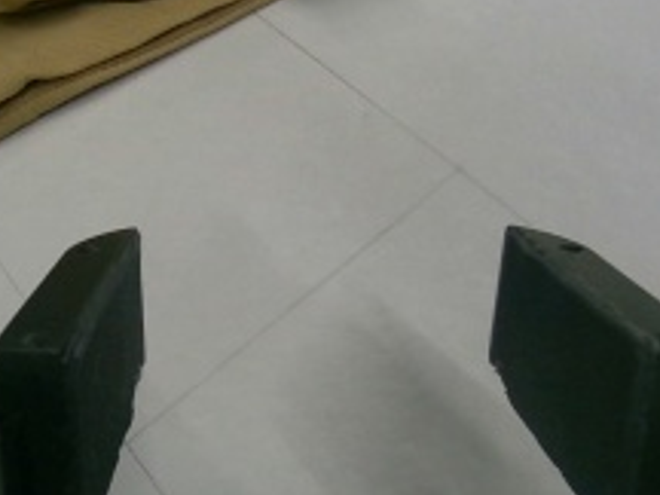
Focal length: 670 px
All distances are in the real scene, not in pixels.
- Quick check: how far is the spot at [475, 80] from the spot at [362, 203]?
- Best guess: 1.8 inches.
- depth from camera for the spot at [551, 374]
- 3.5 inches, roughly.
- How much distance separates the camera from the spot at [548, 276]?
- The depth is 3.5 inches.
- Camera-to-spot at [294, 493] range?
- Close to 4.9 inches.
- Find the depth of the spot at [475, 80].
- 6.6 inches.
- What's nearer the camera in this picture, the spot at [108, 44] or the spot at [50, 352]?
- It's the spot at [50, 352].
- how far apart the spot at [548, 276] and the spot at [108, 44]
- Approximately 5.2 inches.
